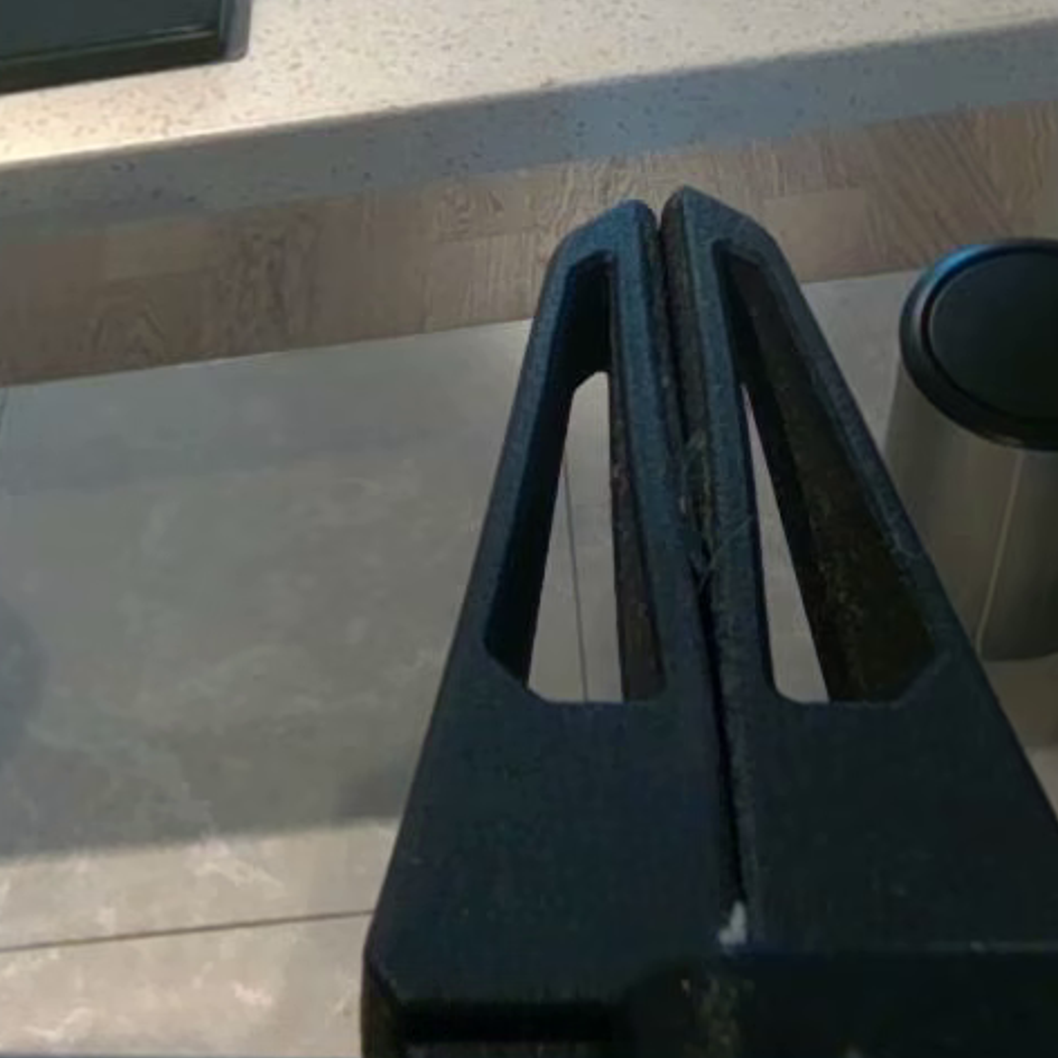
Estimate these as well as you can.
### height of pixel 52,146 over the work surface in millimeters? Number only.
0

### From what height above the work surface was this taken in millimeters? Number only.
333

